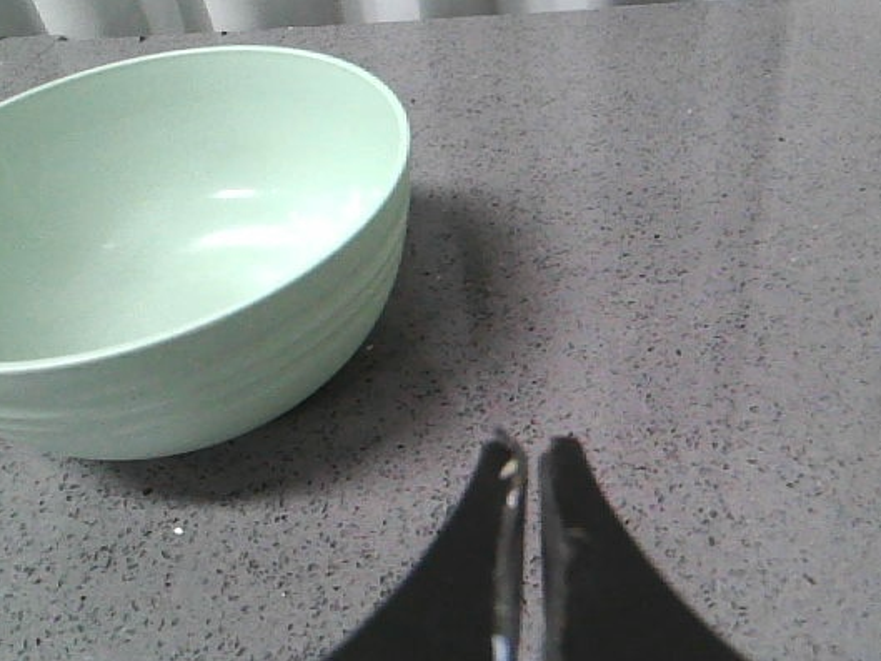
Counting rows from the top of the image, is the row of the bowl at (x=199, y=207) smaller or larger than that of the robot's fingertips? The row number is smaller for the bowl at (x=199, y=207).
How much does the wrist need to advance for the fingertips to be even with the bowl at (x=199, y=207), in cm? 27.8 centimeters or so.
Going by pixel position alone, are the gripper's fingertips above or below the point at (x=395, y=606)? The gripper's fingertips appear above the point at (x=395, y=606) in the picture.
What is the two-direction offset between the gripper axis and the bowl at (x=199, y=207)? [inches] Move the gripper 6.0 inches to the left and 1.4 inches down.
